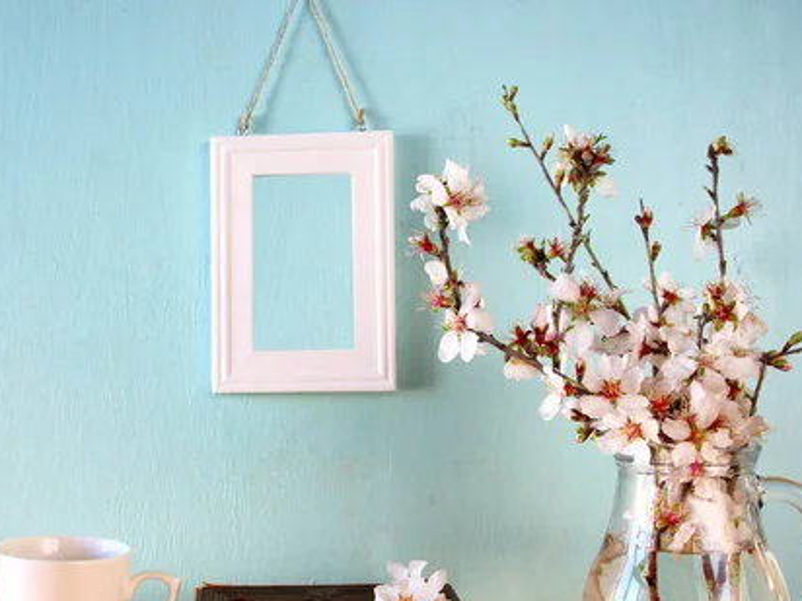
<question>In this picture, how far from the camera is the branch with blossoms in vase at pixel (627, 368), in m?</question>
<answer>I'd estimate 1.07 m.</answer>
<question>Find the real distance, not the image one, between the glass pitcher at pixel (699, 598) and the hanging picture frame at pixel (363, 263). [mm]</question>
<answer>Roughly 414 mm in a straight line.</answer>
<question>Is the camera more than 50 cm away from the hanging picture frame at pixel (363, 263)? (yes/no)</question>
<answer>Yes</answer>
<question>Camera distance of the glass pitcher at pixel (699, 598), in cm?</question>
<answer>Roughly 109 cm.</answer>
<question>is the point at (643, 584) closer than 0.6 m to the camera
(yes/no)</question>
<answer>No</answer>
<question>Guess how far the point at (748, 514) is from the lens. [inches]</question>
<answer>The camera is 43 in from the point at (748, 514).</answer>
